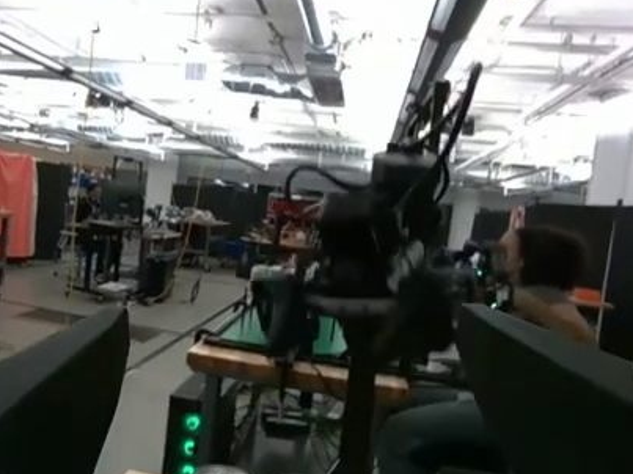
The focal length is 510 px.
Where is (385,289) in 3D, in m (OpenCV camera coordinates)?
(0.054, 0.043, 0.421)

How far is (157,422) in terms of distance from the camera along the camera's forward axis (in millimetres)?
3073

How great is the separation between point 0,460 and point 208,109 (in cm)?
611.5

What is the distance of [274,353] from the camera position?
39.0 cm

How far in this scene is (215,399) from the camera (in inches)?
77.11

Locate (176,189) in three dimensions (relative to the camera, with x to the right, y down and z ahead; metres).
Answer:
(-1.757, -0.601, 6.223)

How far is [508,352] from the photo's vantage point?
9.3 cm

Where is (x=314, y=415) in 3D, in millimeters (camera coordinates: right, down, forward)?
(-16, 1023, 2931)

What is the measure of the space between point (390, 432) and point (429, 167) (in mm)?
1626

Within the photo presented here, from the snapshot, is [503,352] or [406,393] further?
[406,393]

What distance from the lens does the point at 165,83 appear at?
18.682 feet

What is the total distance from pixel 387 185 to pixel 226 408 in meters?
1.878

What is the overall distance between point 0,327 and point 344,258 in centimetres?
475.9

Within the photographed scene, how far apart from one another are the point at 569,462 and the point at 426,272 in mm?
312

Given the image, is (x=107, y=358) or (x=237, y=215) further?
(x=237, y=215)

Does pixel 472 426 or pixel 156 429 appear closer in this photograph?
pixel 472 426

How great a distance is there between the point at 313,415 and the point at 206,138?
396.7 centimetres

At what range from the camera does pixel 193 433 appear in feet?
7.149

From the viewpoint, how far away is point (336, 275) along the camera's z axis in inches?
17.06

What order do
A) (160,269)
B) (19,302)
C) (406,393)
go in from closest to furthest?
1. (406,393)
2. (19,302)
3. (160,269)

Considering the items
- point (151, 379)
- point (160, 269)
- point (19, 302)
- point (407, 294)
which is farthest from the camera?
point (160, 269)

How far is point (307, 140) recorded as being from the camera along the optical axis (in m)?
6.002

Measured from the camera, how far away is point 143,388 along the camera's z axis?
3.572 metres
